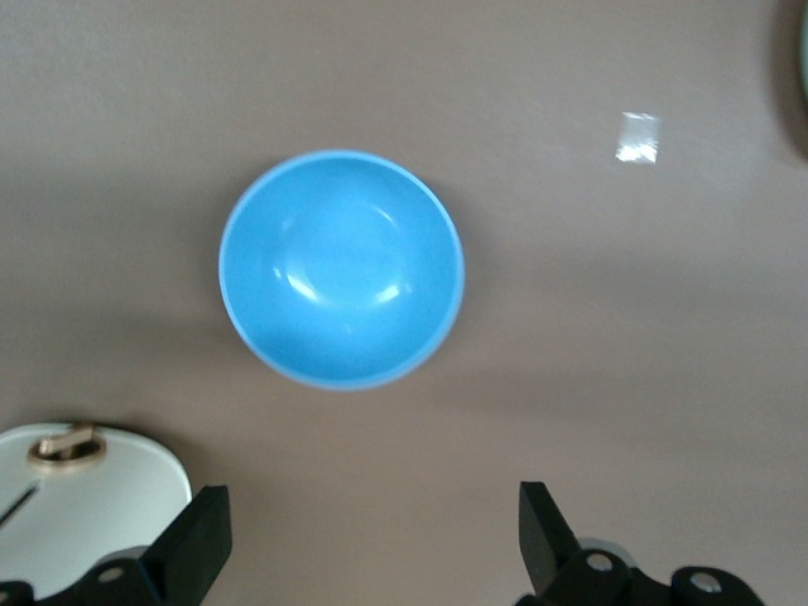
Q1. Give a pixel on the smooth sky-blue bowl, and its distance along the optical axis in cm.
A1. column 342, row 268, 31 cm

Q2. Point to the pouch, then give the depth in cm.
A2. No pouch in view, so I can't say.

